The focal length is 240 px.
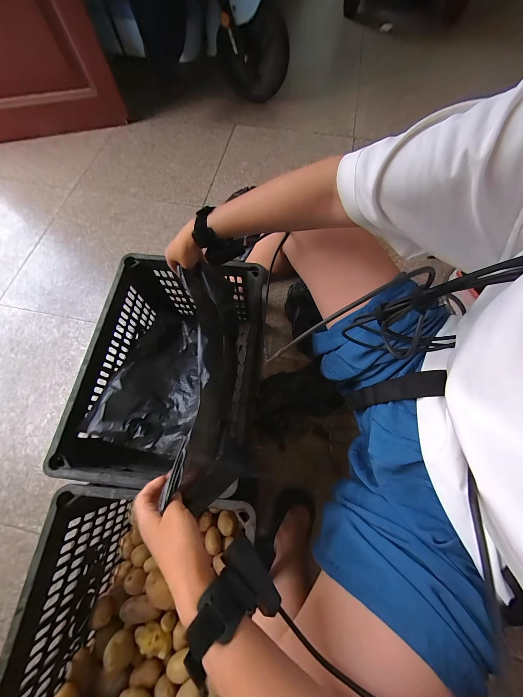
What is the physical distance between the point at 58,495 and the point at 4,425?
0.52 metres

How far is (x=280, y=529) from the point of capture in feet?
1.76

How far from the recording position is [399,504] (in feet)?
0.97

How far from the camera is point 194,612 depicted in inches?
7.93

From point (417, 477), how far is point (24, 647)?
62.4 centimetres

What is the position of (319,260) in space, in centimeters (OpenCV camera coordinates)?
(9.5, -14.5, 39.6)

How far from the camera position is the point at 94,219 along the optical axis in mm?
991

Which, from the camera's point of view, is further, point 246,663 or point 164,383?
point 164,383

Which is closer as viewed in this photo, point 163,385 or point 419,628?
point 419,628

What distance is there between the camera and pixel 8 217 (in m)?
1.00

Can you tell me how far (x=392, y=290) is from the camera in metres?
0.37

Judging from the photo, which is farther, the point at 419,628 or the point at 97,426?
the point at 97,426

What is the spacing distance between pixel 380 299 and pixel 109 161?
54.13 inches

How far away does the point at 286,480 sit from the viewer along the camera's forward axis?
0.66 m

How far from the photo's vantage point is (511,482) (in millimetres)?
152

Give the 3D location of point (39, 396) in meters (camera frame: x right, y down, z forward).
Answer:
(-0.686, 0.149, 0.744)

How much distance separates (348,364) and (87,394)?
1.686ft

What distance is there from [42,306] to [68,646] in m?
0.91

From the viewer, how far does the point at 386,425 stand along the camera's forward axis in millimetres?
336

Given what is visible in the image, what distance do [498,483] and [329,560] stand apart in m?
0.27

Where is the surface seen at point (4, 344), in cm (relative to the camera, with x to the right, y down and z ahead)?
(-85.0, -1.2, 80.0)

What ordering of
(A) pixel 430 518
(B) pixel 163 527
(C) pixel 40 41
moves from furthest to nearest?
(C) pixel 40 41
(A) pixel 430 518
(B) pixel 163 527

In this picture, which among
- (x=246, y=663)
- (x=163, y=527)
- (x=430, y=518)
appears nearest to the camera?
(x=246, y=663)
